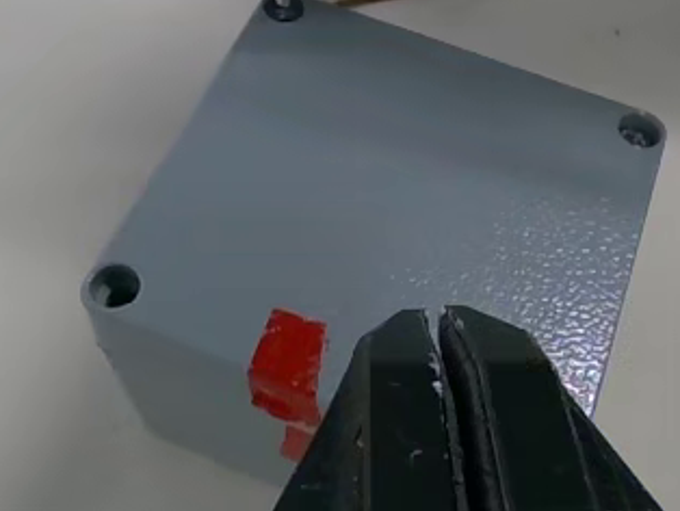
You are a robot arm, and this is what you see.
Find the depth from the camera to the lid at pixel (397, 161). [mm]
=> 139 millimeters
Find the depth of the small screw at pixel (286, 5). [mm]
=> 144 millimeters
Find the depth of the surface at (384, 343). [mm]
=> 81 millimeters
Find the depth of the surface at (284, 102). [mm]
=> 142 millimeters
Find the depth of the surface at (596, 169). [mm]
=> 139 millimeters
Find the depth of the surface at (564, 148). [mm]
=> 141 millimeters
